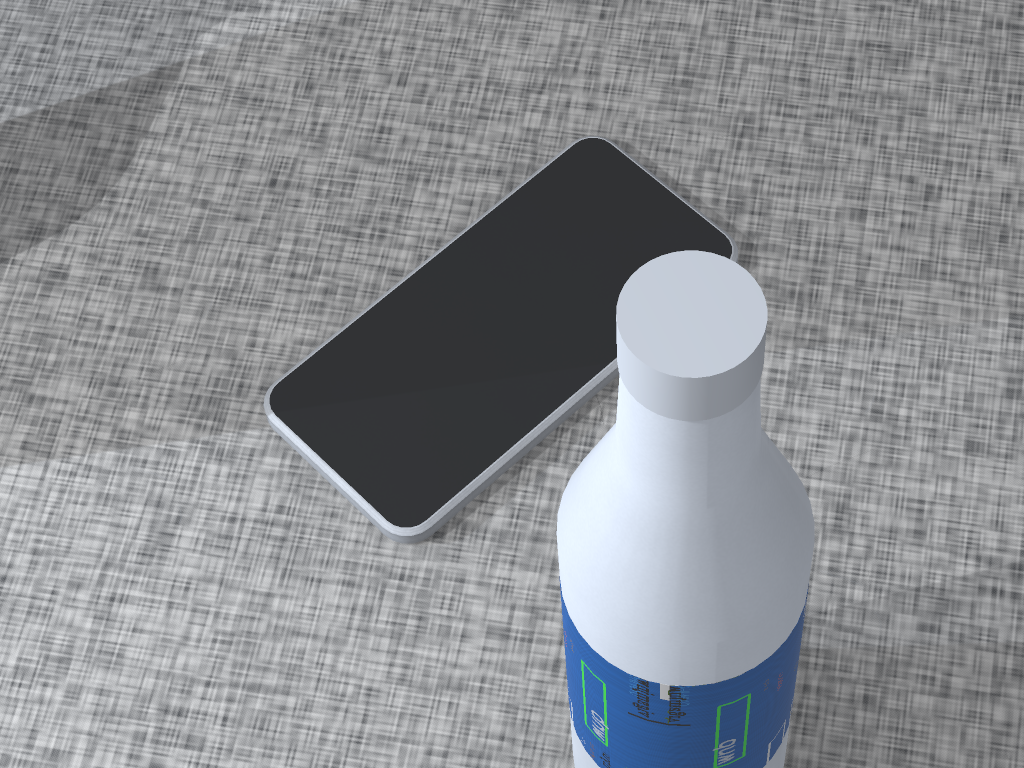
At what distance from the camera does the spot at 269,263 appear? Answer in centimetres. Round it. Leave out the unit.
75
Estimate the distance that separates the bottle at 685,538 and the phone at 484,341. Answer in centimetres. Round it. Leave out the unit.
23
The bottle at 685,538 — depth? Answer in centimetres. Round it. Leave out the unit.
50
